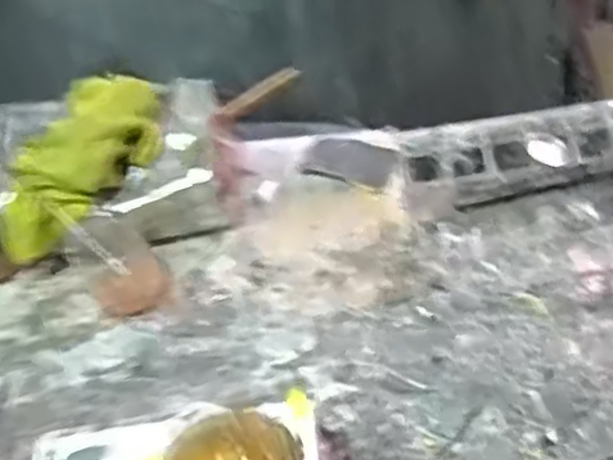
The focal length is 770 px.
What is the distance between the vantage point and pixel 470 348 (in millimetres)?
802

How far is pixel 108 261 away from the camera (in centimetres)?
86.8

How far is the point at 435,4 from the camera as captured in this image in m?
1.647

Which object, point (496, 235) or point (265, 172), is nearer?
point (496, 235)

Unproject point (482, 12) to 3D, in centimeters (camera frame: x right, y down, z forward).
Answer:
(37.5, -46.3, 161.9)

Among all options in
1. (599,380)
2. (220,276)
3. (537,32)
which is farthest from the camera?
(537,32)

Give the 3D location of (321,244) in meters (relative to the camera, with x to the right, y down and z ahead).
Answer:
(0.022, 0.018, 0.946)

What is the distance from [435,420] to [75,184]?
0.462m

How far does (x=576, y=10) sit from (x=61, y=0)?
1.149m

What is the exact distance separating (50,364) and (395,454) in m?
0.416

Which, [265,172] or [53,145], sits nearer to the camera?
[53,145]

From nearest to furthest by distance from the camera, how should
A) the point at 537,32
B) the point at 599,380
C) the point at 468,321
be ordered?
the point at 599,380 < the point at 468,321 < the point at 537,32

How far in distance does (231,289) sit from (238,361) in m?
0.104

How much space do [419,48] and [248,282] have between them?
0.963 m

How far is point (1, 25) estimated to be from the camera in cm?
177.0

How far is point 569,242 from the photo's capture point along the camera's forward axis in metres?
0.869

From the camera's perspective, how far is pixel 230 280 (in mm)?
937

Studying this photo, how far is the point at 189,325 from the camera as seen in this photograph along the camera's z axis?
90.4cm

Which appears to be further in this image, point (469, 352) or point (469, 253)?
point (469, 253)

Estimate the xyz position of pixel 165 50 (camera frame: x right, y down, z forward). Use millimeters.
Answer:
(-301, -395, 1807)

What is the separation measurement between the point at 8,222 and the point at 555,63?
45.82 inches

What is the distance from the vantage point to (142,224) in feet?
3.081

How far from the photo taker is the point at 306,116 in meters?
1.842
